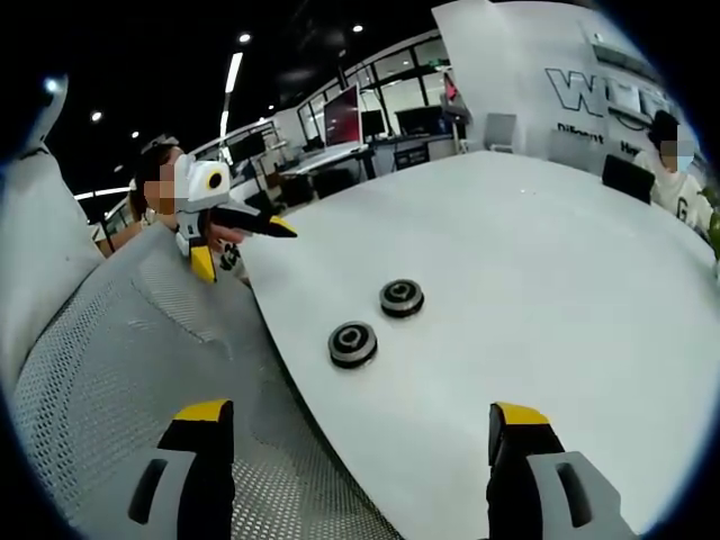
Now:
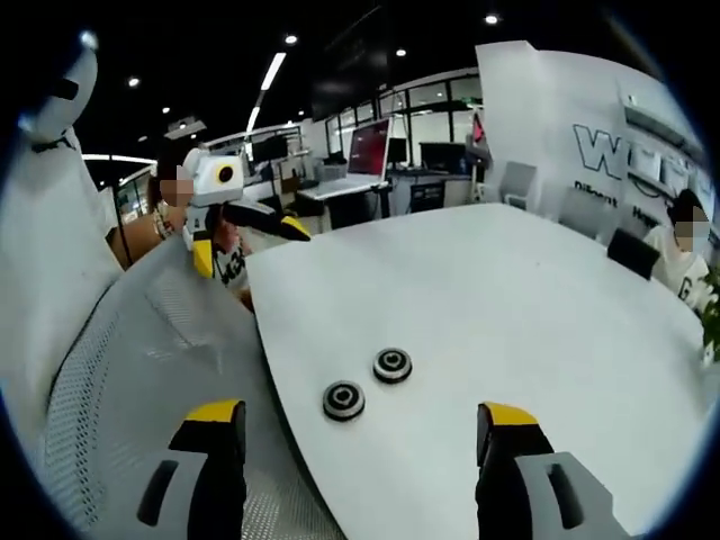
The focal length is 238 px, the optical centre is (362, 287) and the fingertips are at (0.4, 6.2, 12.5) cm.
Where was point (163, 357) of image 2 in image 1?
[147, 325]
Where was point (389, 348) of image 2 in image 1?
[395, 280]
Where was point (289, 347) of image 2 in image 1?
[288, 305]
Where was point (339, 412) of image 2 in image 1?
[348, 356]
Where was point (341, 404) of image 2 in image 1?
[349, 346]
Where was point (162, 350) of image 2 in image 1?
[147, 320]
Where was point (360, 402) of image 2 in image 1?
[371, 341]
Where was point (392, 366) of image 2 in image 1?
[400, 297]
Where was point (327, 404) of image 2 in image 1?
[334, 350]
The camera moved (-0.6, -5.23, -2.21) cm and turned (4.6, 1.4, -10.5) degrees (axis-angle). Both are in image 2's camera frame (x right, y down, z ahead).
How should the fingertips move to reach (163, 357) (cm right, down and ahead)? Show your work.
Match in image 1: (147, 325)
Lens distortion: too large to triangulate
Depth by eye ~ 14.5 cm
Right of the camera ~ -17.1 cm
Down from the camera ~ 6.0 cm
From the fingertips = (right, down, depth) - fingertips = (-17.1, 6.0, 14.5) - (0.4, 6.2, 12.5) = (-17.5, -0.2, 2.0) cm
Between the fingers? no
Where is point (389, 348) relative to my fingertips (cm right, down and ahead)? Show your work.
Match in image 1: (395, 280)
Lens distortion: small
With the camera's turn undone = (395, 280) rotated by (-4.6, -1.4, 10.5) degrees = (388, 305)
Disparity in y = 305 - 348 = -43 px
Pixels from centre = 305 - 287 = 18 px
Depth = (focal length * move down - pixels from centre * move ahead) / disparity = (238 * (-5.23) - 18 * (-2.21)) / (-43) = (-1244.74 - (-39.78)) / (-43) = -1204.96 / (-43) = 28.0 cm
Right of the camera ~ 3.3 cm
Down from the camera ~ 7.4 cm
From the fingertips = (right, down, depth) - fingertips = (3.3, 7.4, 28.0) - (0.4, 6.2, 12.5) = (2.9, 1.2, 15.5) cm
Between the fingers? no
